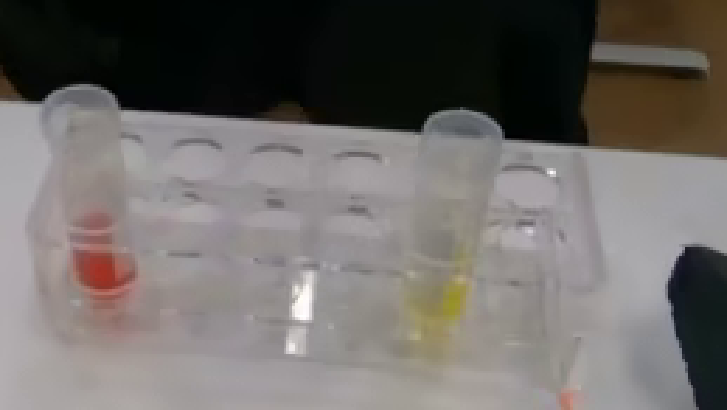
From the viewpoint of this photo, point (436, 18) is 99.0 cm away.
Along the camera's viewing axis, point (475, 82) is 108.1 cm out.
Looking through the camera, point (630, 206) is about 51.8 cm away.
As the crow flies, point (343, 220) to point (492, 51) is 69.6 cm.
